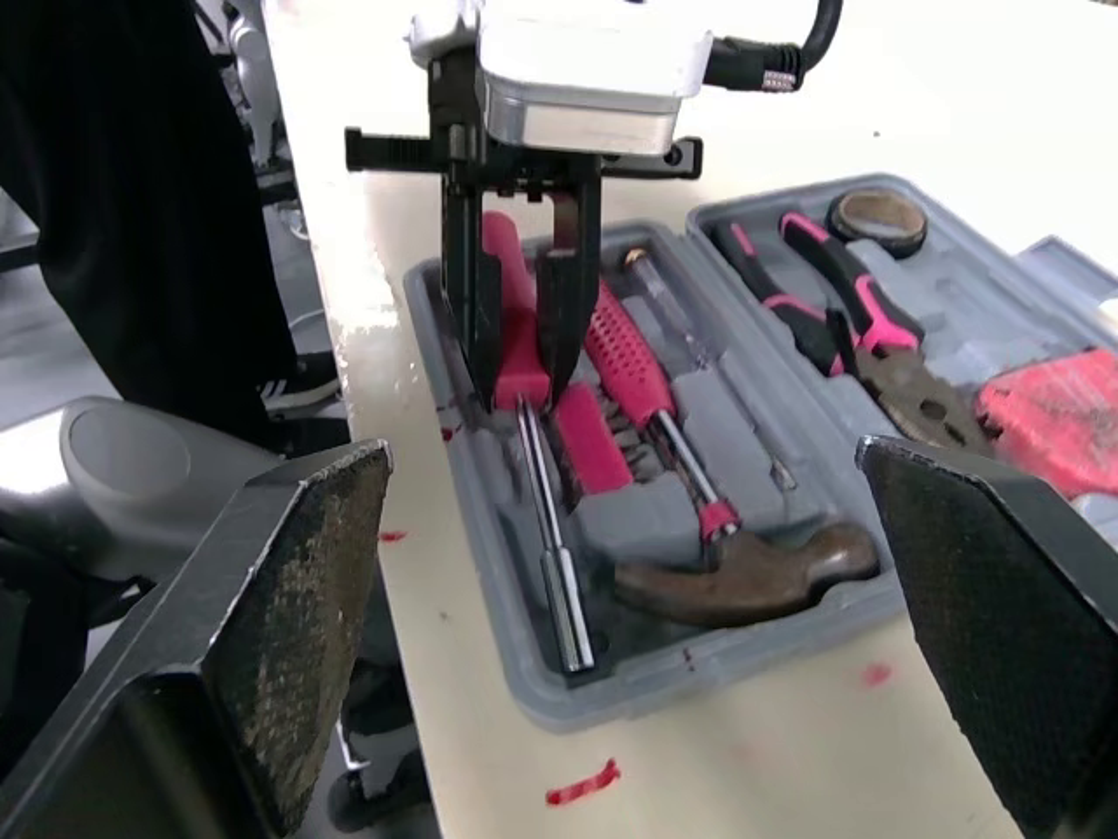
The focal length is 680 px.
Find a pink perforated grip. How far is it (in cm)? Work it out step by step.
Pixel: (626, 366)
Endpoints: (596, 368), (646, 343)
Apparent size = √((646 - 596)² + (368 - 343)²) = 56 px
Physical size ≈ 2.1 cm
Distance from the camera = focal length · physical size / apparent size = 680 · 2.1 / 56 = 25.5 cm
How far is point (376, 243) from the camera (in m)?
0.337
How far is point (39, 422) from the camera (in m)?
0.317
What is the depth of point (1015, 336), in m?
0.266
